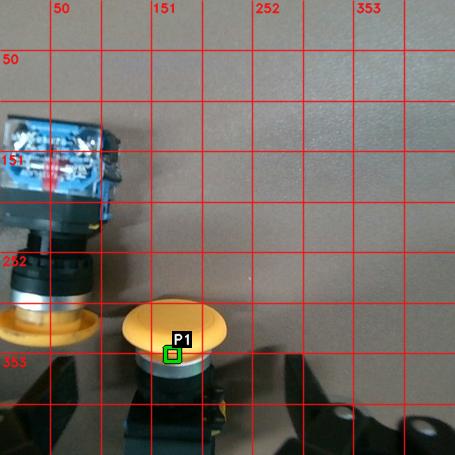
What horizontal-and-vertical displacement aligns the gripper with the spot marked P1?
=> The offset is 0.0 inches to the left and 0.8 inches up.
